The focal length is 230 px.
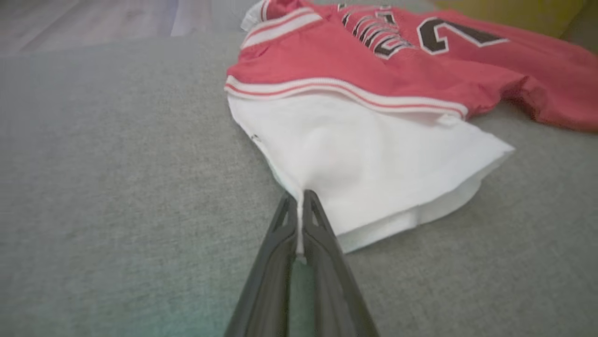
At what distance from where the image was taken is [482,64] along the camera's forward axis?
18.1 cm

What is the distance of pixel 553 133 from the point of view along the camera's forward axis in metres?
0.168

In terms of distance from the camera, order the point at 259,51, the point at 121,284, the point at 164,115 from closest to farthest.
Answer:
the point at 121,284 → the point at 164,115 → the point at 259,51

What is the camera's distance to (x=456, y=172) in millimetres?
114

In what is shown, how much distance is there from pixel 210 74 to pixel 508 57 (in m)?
0.259

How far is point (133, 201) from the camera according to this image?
0.352 feet

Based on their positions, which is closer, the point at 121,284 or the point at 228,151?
the point at 121,284

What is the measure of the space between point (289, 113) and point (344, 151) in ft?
0.149

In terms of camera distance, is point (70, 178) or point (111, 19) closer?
point (70, 178)

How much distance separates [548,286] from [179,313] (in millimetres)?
163

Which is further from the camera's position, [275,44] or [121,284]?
[275,44]

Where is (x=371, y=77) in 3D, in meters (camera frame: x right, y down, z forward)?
(0.051, -0.072, 0.162)

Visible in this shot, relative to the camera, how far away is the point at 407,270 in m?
0.100

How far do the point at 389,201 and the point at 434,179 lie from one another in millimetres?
28

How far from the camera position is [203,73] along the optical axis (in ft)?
0.617

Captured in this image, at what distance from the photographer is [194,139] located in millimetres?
136

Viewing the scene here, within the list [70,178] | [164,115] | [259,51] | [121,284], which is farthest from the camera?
[259,51]

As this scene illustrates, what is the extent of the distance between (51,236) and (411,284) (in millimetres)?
158

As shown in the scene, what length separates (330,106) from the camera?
0.148 meters

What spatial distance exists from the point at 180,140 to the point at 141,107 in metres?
0.049

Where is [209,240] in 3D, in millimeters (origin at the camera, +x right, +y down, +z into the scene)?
(-40, 27, 100)

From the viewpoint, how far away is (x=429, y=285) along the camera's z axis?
9.7 centimetres

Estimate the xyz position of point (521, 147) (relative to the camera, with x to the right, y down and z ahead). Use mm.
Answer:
(156, -22, 154)
